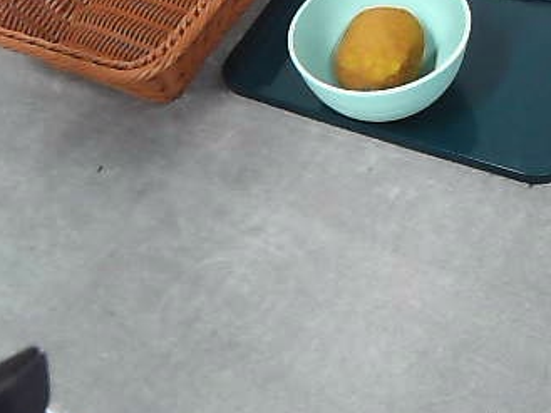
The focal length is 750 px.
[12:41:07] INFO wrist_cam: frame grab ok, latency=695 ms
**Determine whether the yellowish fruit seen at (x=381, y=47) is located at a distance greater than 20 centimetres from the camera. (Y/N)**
Y

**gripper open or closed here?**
Can't tell from this view

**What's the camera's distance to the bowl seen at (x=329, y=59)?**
52 centimetres

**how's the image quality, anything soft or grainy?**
It's evenly lit but a bit soft and low-res.

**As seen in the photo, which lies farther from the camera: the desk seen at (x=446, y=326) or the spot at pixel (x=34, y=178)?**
the spot at pixel (x=34, y=178)

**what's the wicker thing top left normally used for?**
It's a basket, normally used for holding or carrying things.

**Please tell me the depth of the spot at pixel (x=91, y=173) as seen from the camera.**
55 centimetres

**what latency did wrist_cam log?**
It logged a latency of 695 ms.

